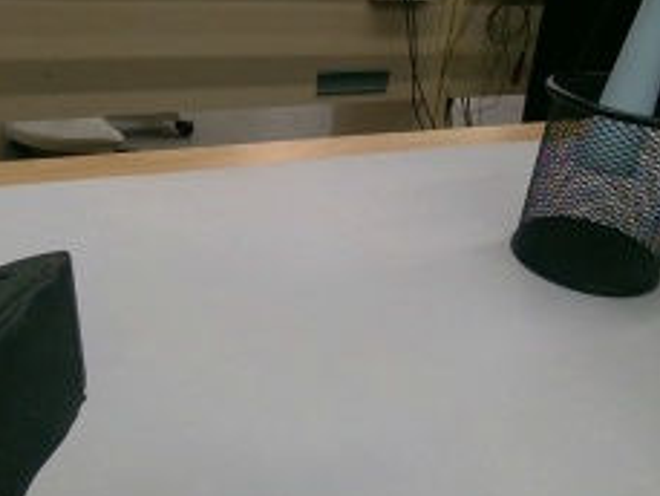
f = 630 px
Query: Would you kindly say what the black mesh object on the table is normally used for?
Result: Holding pens and other small items.
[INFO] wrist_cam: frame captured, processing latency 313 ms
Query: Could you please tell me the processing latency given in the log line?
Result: 313 ms
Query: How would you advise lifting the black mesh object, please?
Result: Grip it gently and keep it upright.
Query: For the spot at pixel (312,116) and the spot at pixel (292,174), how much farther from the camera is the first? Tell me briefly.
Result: by 1.486 metres
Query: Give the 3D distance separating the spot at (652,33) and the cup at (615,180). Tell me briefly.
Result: approx 0.088 metres
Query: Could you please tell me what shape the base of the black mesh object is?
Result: The base is round.
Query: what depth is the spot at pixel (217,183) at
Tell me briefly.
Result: Roughly 0.417 metres.
